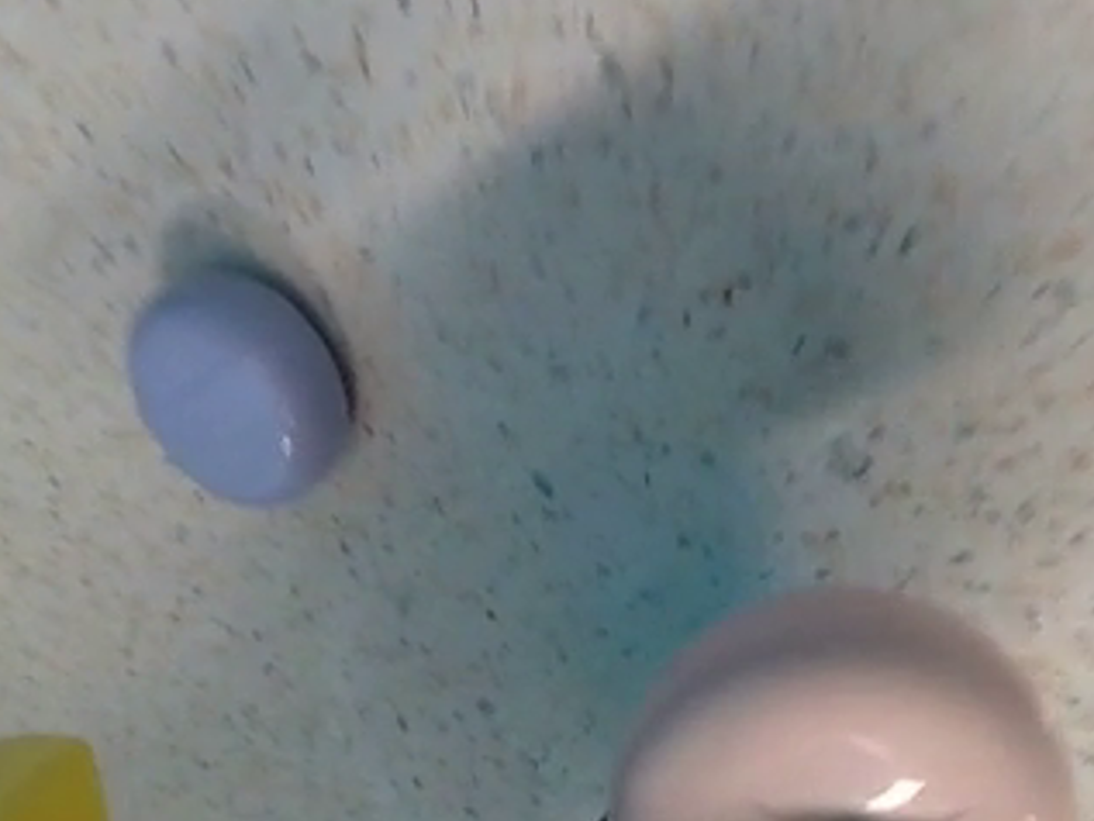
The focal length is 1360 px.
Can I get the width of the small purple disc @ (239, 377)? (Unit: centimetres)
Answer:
Probably around 4.6 centimetres.
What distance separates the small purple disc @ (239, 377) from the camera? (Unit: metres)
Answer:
About 0.252 metres.
